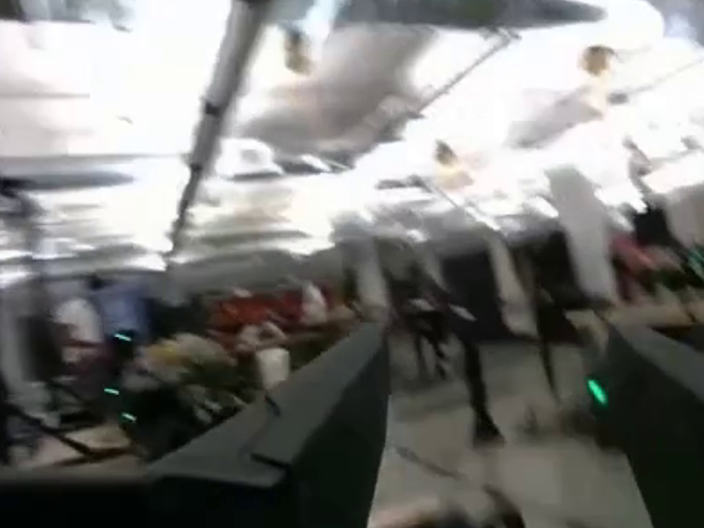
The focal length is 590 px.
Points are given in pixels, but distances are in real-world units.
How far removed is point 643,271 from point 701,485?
378.1cm

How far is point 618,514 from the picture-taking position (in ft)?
8.498

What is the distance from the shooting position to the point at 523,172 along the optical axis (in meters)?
4.895

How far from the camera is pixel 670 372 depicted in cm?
7.8

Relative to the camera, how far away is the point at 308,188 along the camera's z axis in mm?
5212

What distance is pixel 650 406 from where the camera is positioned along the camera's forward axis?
0.083 m

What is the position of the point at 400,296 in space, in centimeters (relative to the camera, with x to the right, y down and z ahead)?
(44.2, 28.4, 516.2)

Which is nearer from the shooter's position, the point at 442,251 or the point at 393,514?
the point at 393,514

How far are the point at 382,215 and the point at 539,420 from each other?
2.172 meters

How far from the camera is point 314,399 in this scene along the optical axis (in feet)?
0.251

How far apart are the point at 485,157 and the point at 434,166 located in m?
0.446

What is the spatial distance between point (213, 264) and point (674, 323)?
3.725 metres

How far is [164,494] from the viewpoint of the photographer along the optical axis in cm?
4.0

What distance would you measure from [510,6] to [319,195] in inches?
98.10

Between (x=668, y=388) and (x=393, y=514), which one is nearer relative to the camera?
(x=668, y=388)

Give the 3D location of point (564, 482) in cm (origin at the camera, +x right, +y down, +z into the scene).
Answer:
(117.9, 121.1, 312.6)

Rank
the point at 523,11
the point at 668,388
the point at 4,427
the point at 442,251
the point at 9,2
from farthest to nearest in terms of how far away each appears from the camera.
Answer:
the point at 442,251 → the point at 523,11 → the point at 9,2 → the point at 4,427 → the point at 668,388

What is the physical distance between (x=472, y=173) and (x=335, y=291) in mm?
1575

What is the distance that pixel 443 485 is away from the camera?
346.2 centimetres

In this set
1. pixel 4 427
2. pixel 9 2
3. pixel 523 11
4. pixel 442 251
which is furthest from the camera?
pixel 442 251

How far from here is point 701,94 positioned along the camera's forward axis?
13.681 feet

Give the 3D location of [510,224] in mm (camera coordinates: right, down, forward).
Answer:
(1383, -345, 4953)

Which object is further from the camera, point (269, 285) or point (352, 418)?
point (269, 285)
